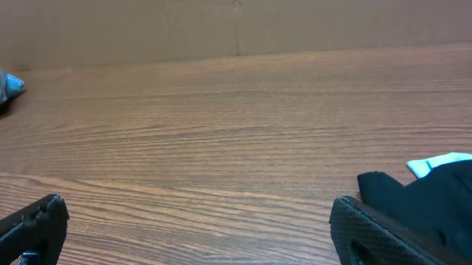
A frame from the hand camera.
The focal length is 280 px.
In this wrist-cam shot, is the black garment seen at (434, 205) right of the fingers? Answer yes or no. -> Yes
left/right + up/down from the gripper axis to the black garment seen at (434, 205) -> Right: 199 millimetres; down: 103 millimetres
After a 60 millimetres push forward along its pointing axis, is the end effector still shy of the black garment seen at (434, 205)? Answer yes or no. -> Yes
